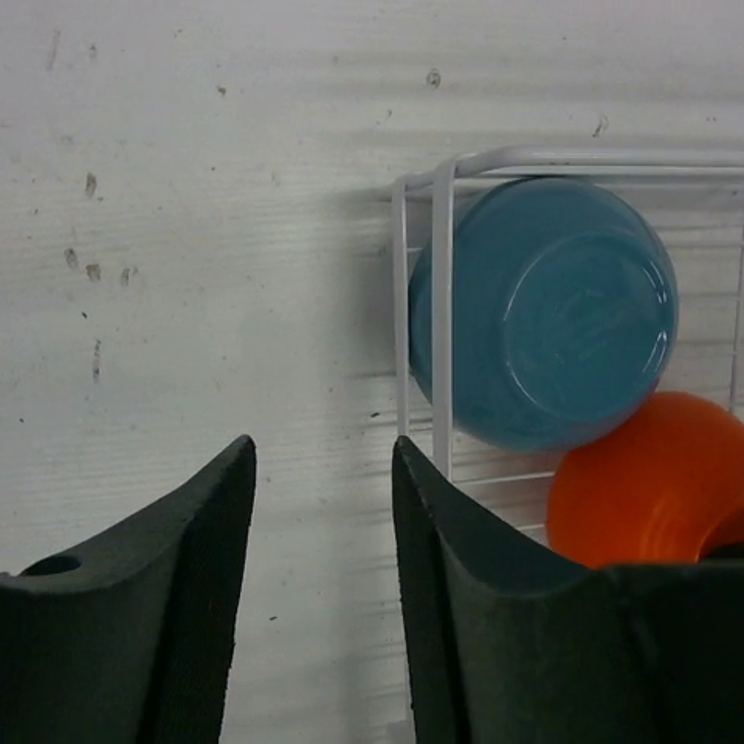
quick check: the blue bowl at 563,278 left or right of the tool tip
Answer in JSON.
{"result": "right"}

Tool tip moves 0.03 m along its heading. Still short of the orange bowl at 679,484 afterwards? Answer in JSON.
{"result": true}

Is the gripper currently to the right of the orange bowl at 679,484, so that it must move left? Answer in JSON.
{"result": false}

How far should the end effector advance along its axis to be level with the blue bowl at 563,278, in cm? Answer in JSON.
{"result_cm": 9.1}

